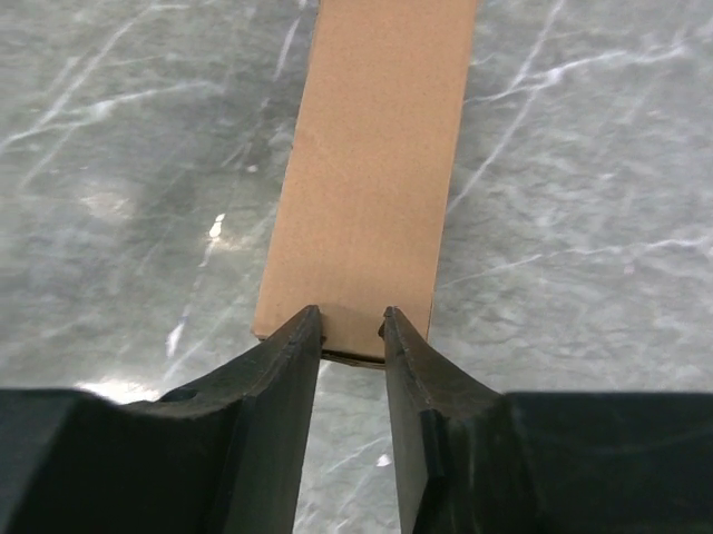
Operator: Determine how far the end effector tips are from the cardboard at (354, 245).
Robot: 0.027 metres.
